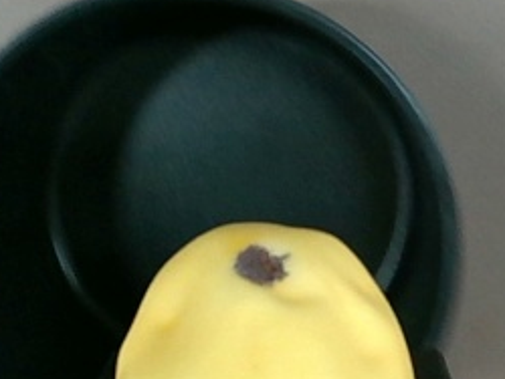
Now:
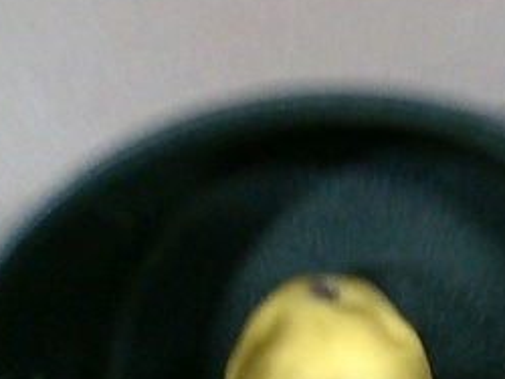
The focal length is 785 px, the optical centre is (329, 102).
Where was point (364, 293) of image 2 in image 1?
moved
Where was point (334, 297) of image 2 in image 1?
moved
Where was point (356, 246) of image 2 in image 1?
[225, 97]
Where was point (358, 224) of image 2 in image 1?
[227, 81]
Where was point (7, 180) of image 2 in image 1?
out of view
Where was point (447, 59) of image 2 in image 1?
out of view
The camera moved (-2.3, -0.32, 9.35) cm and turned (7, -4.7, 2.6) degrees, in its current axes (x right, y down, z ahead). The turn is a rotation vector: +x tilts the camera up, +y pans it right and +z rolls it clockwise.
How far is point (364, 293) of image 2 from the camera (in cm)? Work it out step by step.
Same point in image 1: it moved, so can't triangulate
Estimated depth ≈ 19.2 cm
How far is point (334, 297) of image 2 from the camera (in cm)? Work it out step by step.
Same point in image 1: it moved, so can't triangulate
Estimated depth ≈ 18.9 cm
